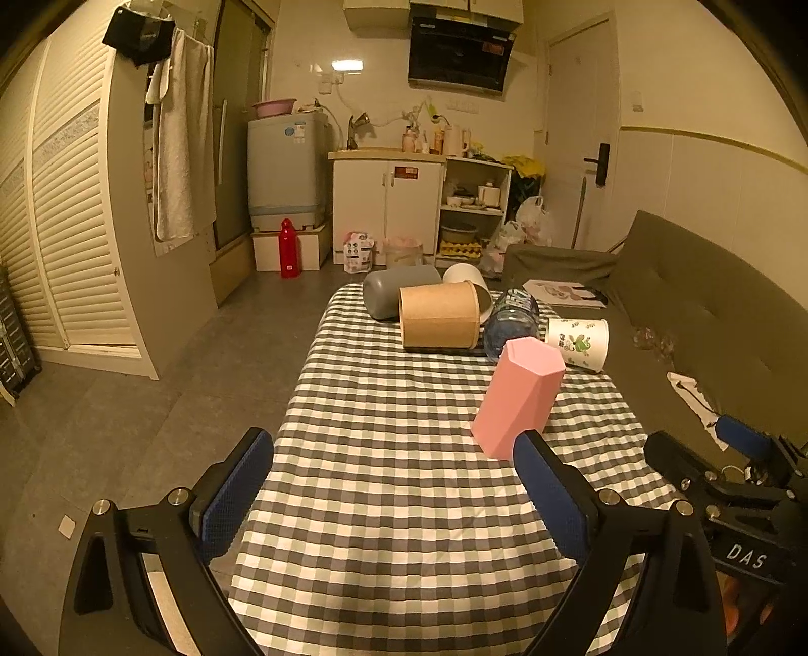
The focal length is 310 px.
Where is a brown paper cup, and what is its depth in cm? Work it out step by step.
Location: (438, 321)
Edges: (399, 314), (479, 314)
Apparent size = 479 − 399 = 80 px
Actual size ≈ 9.1 cm
Distance = focal length × actual size ÷ apparent size = 310 × 9.1 ÷ 80 = 35.3 cm
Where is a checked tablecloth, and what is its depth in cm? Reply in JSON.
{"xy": [394, 484], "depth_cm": 22.5}
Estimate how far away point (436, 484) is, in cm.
22.8
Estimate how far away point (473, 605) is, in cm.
14.1
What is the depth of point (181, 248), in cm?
110.1
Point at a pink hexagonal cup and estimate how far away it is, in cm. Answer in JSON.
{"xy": [517, 398], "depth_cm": 21.8}
